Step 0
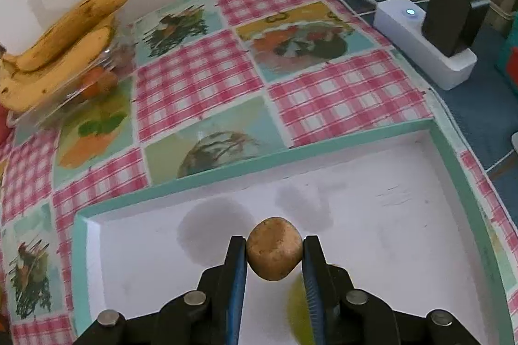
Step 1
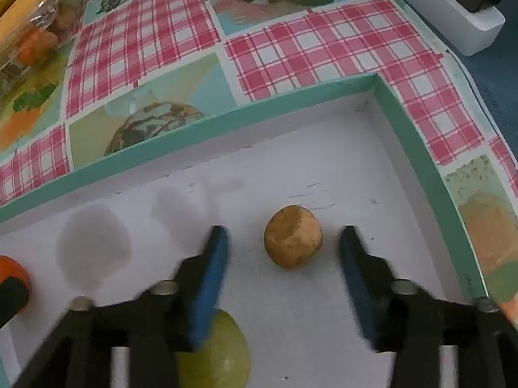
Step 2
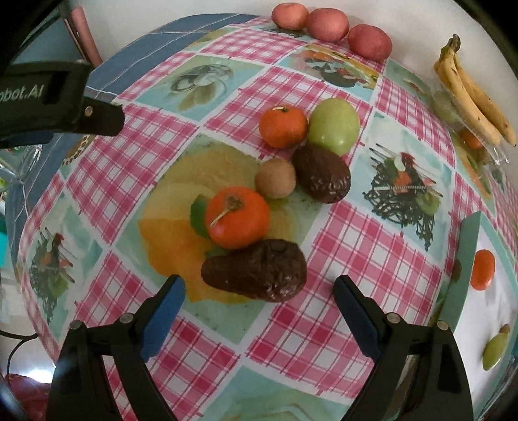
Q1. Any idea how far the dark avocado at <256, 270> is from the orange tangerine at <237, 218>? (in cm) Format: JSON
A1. {"answer_cm": 2.7}

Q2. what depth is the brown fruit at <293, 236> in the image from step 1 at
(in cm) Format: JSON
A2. {"answer_cm": 10.8}

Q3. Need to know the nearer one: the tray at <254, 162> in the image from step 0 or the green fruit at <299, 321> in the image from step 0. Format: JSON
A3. {"answer": "green fruit"}

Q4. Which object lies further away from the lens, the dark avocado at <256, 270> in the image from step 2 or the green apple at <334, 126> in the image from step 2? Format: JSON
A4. {"answer": "green apple"}

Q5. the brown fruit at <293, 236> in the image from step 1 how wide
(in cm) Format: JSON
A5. {"answer_cm": 2.4}

